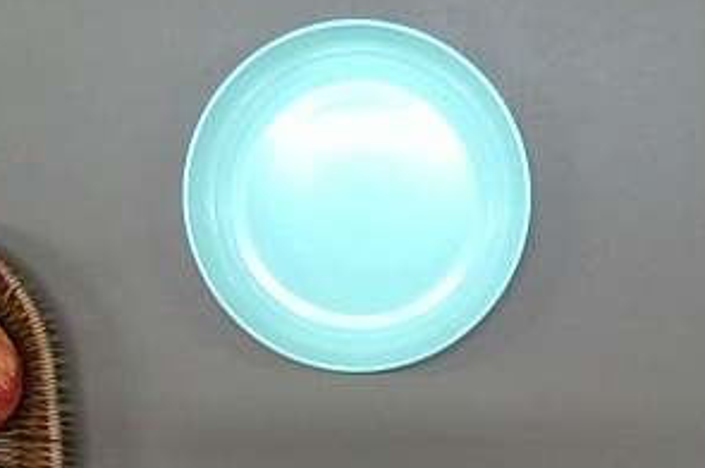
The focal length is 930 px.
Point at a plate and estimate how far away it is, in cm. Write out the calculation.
Location: (359, 180)
Edges: (357, 20), (357, 371)
Span in pixels = 371 - 20 = 351 px
Physical span ≈ 19.8 cm
Depth = focal length · physical span / span in pixels = 930 · 19.8 / 351 = 52.5 cm
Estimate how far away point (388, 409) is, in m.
0.57
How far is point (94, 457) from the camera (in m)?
0.58
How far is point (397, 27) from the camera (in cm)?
50.9
